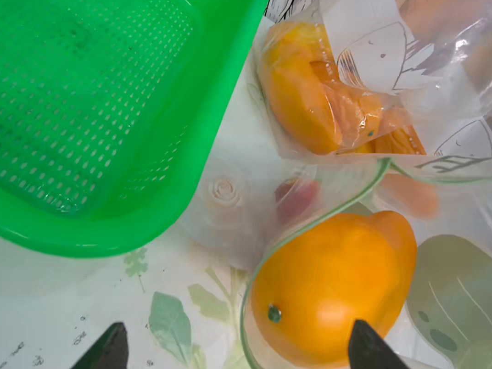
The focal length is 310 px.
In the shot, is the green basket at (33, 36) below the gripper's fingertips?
no
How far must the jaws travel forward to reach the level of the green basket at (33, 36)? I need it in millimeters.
approx. 220 mm
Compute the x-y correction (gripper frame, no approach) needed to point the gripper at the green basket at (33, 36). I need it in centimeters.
left 17.8 cm, then up 6.1 cm
